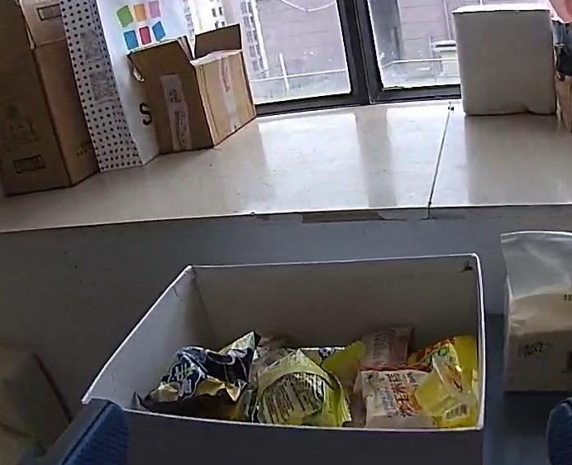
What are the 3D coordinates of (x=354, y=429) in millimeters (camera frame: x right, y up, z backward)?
(38, -114, -276)

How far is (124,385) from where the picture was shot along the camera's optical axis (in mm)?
401

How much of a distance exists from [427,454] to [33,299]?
2.530 ft

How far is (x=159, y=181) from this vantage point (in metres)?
0.81

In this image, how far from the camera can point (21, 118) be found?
0.90 meters

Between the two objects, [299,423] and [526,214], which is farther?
[526,214]

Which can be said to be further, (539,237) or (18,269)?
(18,269)

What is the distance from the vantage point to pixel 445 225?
1.678ft

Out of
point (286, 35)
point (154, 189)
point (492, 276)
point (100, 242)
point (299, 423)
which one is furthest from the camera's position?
point (286, 35)

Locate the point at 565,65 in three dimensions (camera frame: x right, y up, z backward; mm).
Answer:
(419, 261, -661)

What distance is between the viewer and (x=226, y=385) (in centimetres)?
38.1

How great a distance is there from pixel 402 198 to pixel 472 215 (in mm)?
84

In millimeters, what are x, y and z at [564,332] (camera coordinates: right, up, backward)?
(229, -81, -369)

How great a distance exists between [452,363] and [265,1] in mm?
921

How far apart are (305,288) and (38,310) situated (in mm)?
589

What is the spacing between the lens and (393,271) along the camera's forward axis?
0.45 meters

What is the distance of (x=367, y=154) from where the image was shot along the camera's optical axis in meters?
0.71

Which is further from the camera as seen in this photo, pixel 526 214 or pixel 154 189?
pixel 154 189

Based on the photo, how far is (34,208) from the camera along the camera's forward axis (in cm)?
86.1

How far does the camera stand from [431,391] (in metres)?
0.36

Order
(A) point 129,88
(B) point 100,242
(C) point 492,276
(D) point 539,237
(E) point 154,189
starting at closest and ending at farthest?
(D) point 539,237 < (C) point 492,276 < (B) point 100,242 < (E) point 154,189 < (A) point 129,88

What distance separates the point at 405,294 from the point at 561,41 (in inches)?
21.13

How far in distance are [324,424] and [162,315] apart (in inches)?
7.88
